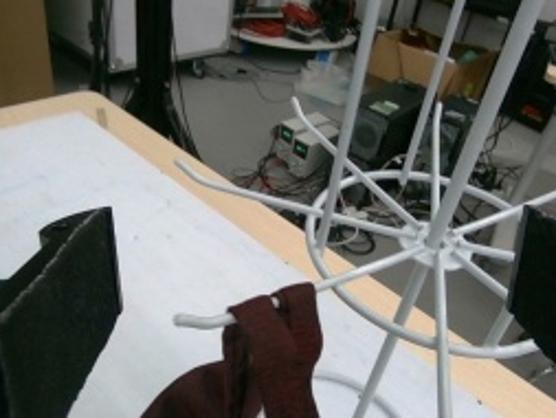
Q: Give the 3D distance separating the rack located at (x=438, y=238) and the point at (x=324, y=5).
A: 3.41 m
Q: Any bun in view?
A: no
